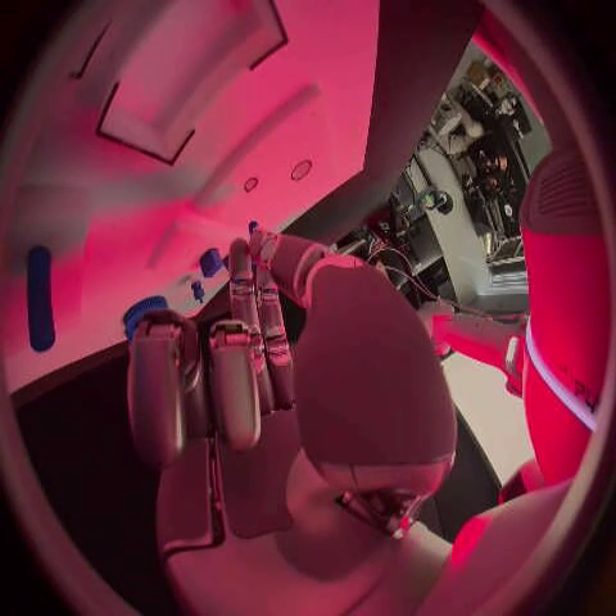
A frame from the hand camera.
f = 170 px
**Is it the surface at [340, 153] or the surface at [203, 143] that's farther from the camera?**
The surface at [340, 153] is the more distant one.

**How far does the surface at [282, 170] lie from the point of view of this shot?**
I'd estimate 134mm.

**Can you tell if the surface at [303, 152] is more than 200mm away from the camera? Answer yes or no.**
no

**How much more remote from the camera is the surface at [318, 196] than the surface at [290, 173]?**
Close to 82mm.

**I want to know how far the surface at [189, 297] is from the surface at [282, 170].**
Close to 211mm.

